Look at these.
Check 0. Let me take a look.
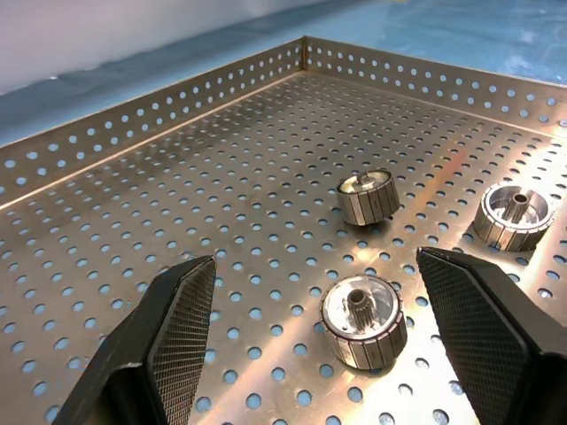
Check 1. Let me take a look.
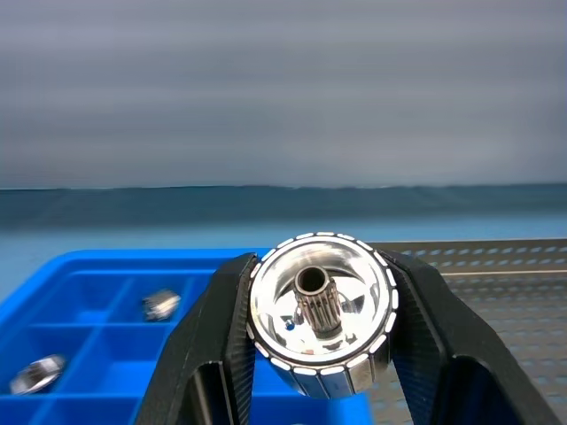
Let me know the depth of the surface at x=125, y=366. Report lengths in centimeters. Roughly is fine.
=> Roughly 24 centimeters.
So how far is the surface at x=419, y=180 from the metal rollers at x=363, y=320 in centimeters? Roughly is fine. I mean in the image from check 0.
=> Roughly 15 centimeters.
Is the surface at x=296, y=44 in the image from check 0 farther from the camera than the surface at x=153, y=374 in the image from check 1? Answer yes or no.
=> Yes.
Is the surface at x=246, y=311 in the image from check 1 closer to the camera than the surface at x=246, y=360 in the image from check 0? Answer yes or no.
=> Yes.
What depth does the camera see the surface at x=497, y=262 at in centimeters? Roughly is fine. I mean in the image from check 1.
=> Roughly 38 centimeters.
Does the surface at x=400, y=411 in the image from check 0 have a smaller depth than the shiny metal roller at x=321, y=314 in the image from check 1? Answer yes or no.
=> No.
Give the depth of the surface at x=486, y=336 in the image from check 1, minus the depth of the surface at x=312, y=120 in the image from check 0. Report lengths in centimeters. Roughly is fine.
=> -27 centimeters.
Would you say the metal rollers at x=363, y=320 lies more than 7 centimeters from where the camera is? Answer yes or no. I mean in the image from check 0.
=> Yes.
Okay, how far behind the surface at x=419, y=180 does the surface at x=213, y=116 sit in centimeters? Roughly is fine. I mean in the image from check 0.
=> Roughly 9 centimeters.
